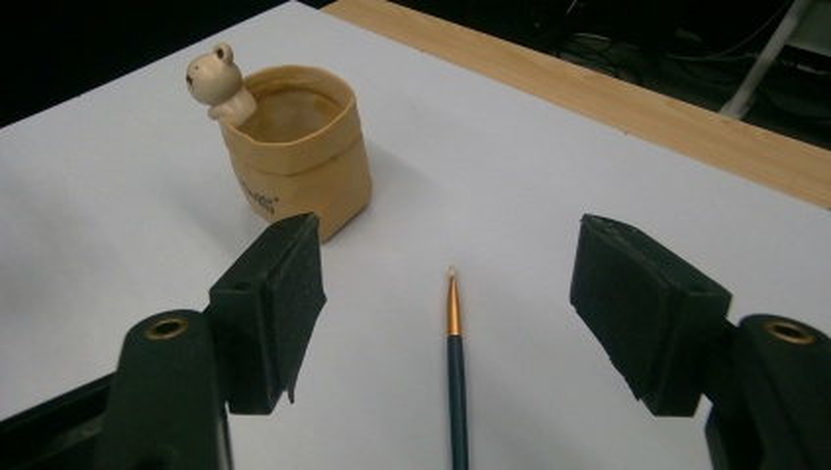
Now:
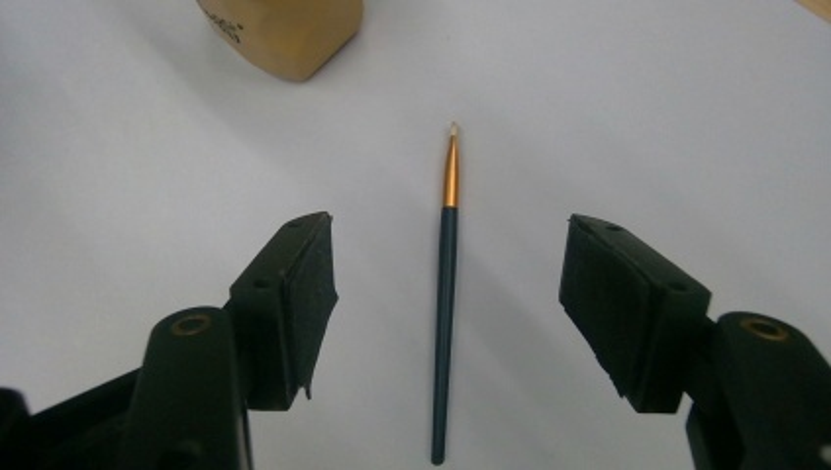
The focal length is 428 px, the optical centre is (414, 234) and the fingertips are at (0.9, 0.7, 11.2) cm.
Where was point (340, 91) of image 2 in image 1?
[353, 250]
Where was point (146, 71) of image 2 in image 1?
[191, 242]
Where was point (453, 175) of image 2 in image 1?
[455, 308]
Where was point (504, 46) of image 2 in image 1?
[488, 207]
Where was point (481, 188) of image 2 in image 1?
[482, 315]
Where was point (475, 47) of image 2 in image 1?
[464, 210]
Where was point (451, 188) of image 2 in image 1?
[454, 320]
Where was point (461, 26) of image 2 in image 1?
[452, 196]
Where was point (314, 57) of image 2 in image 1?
[333, 222]
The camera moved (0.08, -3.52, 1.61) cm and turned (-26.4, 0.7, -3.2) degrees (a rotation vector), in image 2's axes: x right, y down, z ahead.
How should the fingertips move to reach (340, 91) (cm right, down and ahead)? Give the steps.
In image 1: (353, 250)
Lens distortion: small
Without the rotation = (353, 250) rotated by (26.4, -0.7, 3.2) degrees = (346, 37)
Disparity in y = 37 - 91 = -54 px
Pixels from centre = 37 - 234 = -197 px
Depth = (focal length * move down - pixels from centre * move ahead) / disparity = (428 * (-3.52) - (-197) * 1.61) / (-54) = (-1506.56 - (-317.17)) / (-54) = -1189.39 / (-54) = 22.0 cm
Right of the camera = (x - centre x) * depth / focal length = (340 - 414) * 22.0 / 428 = -3.8 cm
Down from the camera = (y - centre y) * depth / focal length = (91 - 234) * 22.0 / 428 = -7.4 cm
From the fingertips = (right, down, depth) - fingertips = (-3.8, -7.4, 22.0) - (0.9, 0.7, 11.2) = (-4.7, -8.1, 10.8) cm
Would closing now pinch that exact spot? no
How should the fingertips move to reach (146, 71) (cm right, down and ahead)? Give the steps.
In image 1: (191, 242)
Lens distortion: small
Without the rotation = (191, 242) rotated by (26.4, -0.7, 3.2) degrees = (164, 16)
Disparity in y = 16 - 71 = -55 px
Pixels from centre = 16 - 234 = -218 px
Depth = (focal length * move down - pixels from centre * move ahead) / disparity = (428 * (-3.52) - (-218) * 1.61) / (-55) = (-1506.56 - (-350.98)) / (-55) = -1155.58 / (-55) = 21.0 cm
Right of the camera ~ -13.3 cm
Down from the camera ~ -8.2 cm
From the fingertips = (right, down, depth) - fingertips = (-13.3, -8.2, 21.0) - (0.9, 0.7, 11.2) = (-14.2, -8.9, 9.8) cm
Would closing now pinch that exact spot? no
